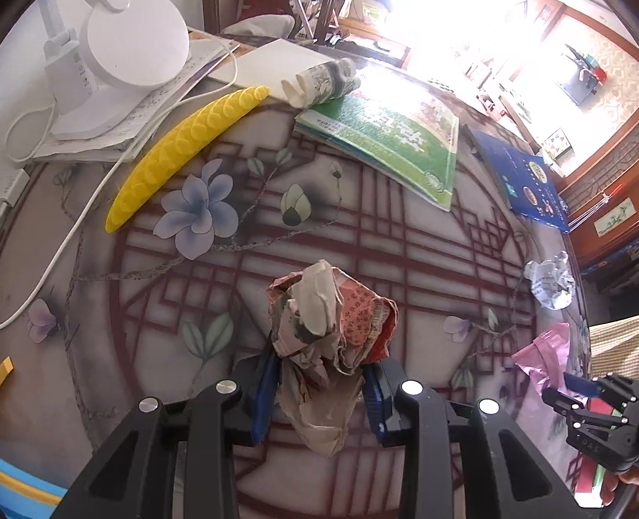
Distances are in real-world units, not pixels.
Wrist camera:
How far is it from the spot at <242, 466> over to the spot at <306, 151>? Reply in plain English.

Roughly 27 cm in a straight line.

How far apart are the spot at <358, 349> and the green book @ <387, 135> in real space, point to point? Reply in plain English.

About 26 cm apart.

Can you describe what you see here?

A black gripper holds a crumpled, patterned wad over a table with a floral and lattice design, with books, a yellow textured object, crumpled wrappers and a white device around it.

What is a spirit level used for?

It is used to check whether a surface is perfectly horizontal or vertical.

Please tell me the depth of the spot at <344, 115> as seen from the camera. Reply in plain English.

Roughly 26 cm.

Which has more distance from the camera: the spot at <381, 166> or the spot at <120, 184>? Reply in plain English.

The spot at <381, 166> is the farther one.

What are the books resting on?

The books are resting on the table with the flower pattern.

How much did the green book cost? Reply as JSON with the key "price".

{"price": "can't tell from the photo"}

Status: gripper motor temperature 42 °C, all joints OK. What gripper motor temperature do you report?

42 °C

